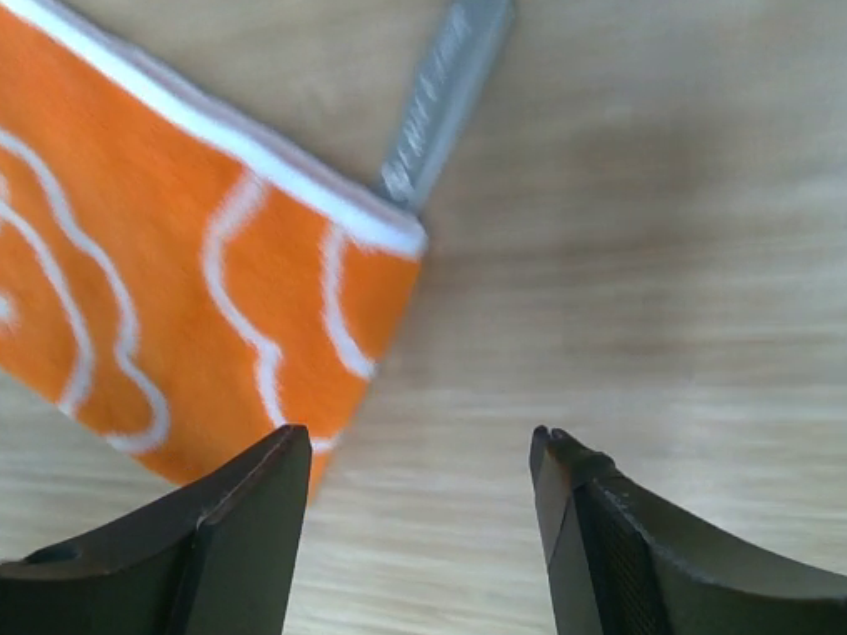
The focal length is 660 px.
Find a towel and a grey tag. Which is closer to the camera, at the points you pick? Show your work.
Towel: pixel (122, 239), depth ≈ 20.7 cm
Grey tag: pixel (452, 72), depth ≈ 14.7 cm
Depths: 14.7 < 20.7
Closer: grey tag
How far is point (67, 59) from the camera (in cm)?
18.4
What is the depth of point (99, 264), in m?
0.216
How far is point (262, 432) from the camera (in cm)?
22.0
